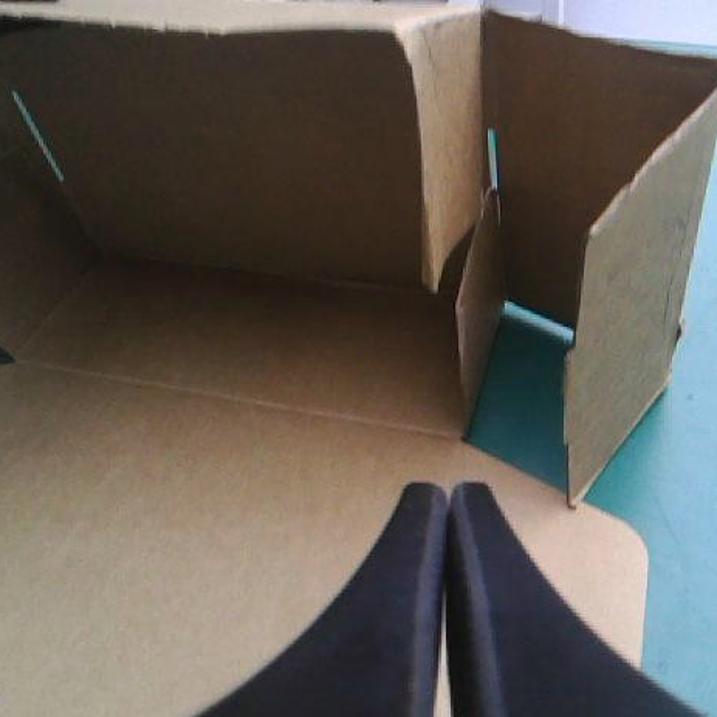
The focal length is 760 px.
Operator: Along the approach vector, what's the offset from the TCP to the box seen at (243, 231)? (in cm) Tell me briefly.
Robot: Around 34.3 cm to go.
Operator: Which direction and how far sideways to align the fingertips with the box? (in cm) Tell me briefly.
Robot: Roughly 11.6 cm left for the box.
